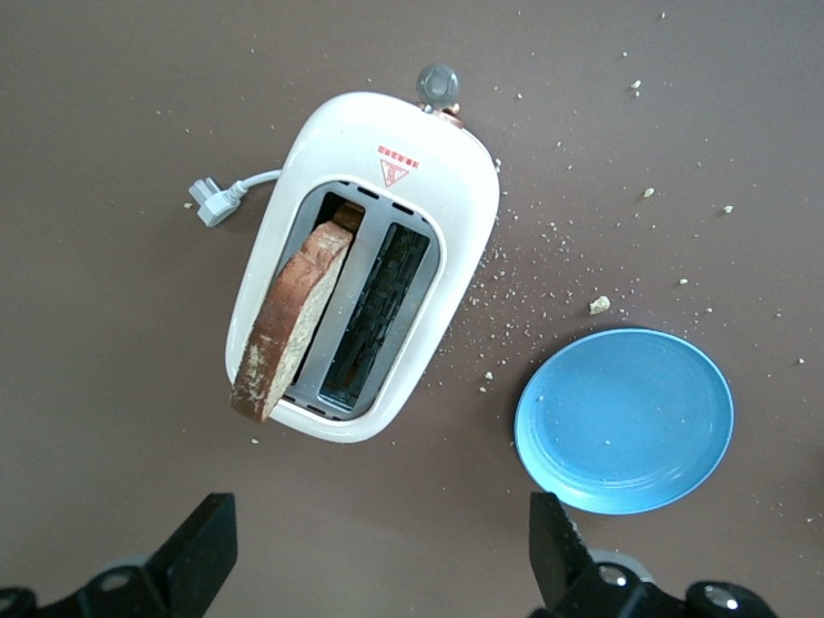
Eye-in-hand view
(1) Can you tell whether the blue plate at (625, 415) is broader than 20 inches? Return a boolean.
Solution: false
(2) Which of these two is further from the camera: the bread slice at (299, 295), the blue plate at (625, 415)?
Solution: The blue plate.
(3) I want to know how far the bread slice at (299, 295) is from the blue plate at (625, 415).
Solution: Somewhere around 369 millimeters.
